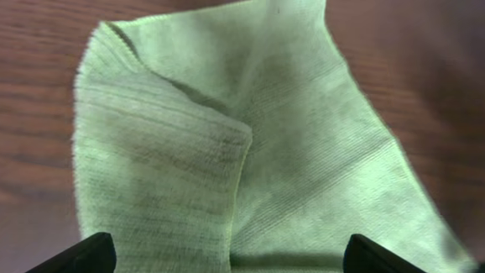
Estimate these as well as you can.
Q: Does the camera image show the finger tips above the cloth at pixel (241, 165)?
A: No.
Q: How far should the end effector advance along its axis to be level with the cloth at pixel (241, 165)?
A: 89 mm.
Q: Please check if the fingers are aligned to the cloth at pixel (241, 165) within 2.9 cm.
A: Yes.
